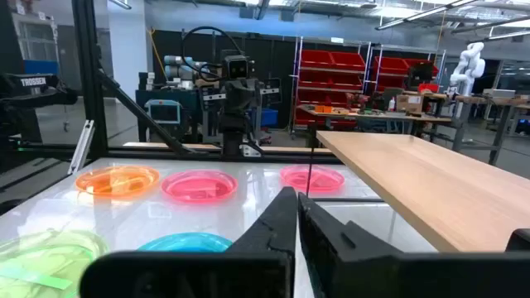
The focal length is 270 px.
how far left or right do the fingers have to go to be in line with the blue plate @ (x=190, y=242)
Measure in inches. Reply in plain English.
Roughly 4.4in left for the blue plate.
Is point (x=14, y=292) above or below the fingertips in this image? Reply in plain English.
Point (x=14, y=292) appears below the fingertips in the image.
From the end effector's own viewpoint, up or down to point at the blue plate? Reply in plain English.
Down, in the image.
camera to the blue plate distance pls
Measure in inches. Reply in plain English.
14.0in, roughly.
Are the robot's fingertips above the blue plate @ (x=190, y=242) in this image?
Yes.
